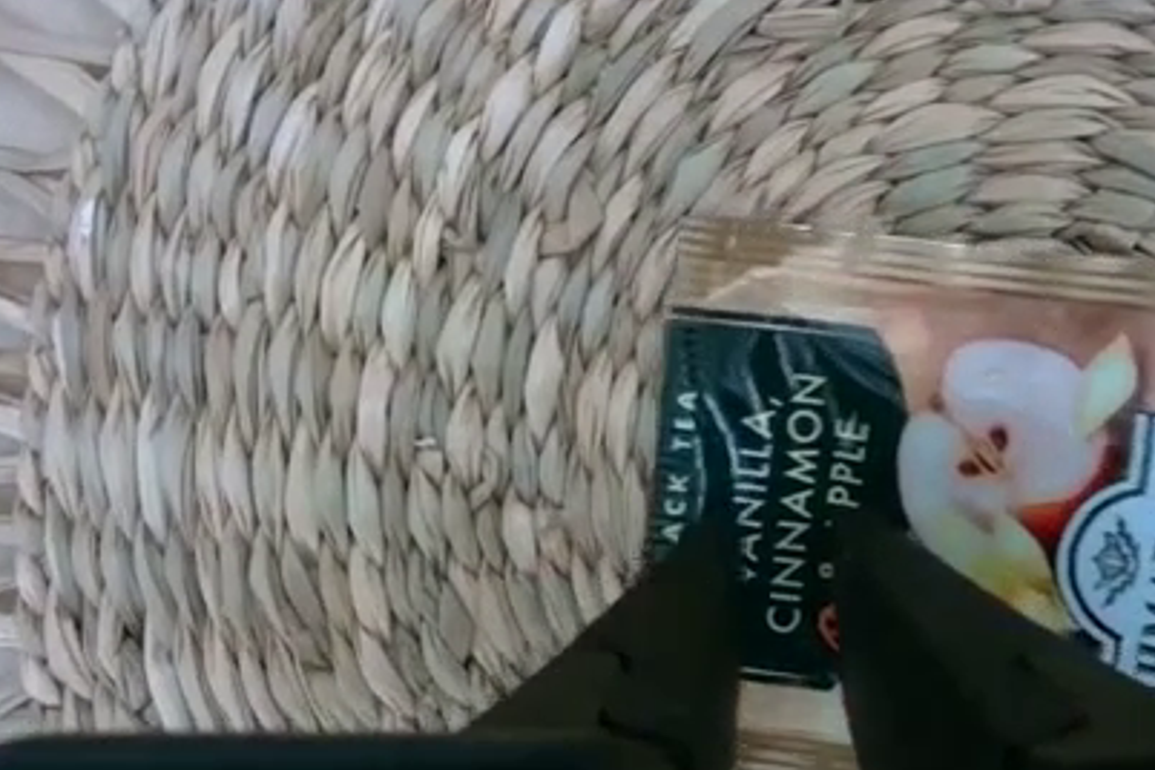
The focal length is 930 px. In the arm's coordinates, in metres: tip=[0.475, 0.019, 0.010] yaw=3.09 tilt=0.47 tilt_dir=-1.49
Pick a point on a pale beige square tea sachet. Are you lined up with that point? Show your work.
Pale beige square tea sachet: at (1018, 504)
Going straight down, the gripper lands at: (791, 558)
Error right in the picture ~ 0.028 m
Error up in the picture ~ 0.006 m
Picture right, in the arm's axes = (cos(yaw), sin(yaw)) = (cos(3.09), sin(3.09)) = (-0.999, 0.052)
Picture up, in the arm's axes = (-sin(yaw), cos(yaw)) = (-0.052, -0.999)
Move = error right * picture right + error up * picture up = 0.028 * (-0.999, 0.052) + 0.006 * (-0.052, -0.999) = (-0.028, -0.005) m
Goal = tip + move = (0.475, 0.019) + (-0.028, -0.005) = (0.447, 0.014) m
Distance to move = sqrt((-0.028)**2 + (-0.005)**2) = 0.028 m
Lined up (within 0.02 m)? 0.028 >= 0.02, so no
